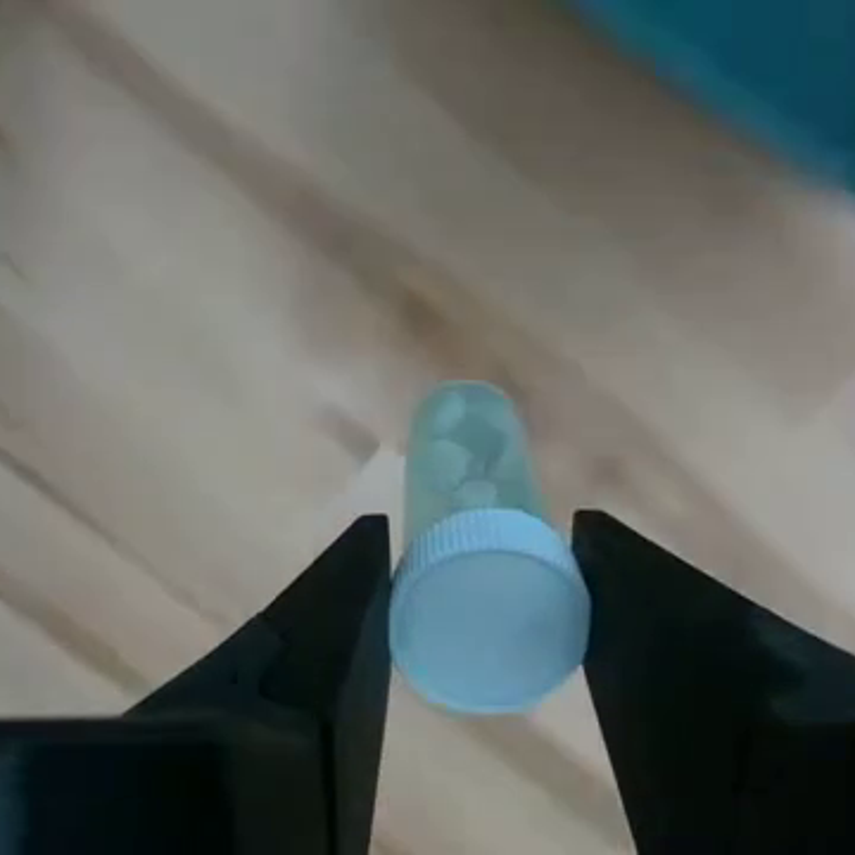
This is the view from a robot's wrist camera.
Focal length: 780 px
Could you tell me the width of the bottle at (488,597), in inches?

0.8

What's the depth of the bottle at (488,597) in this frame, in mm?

93

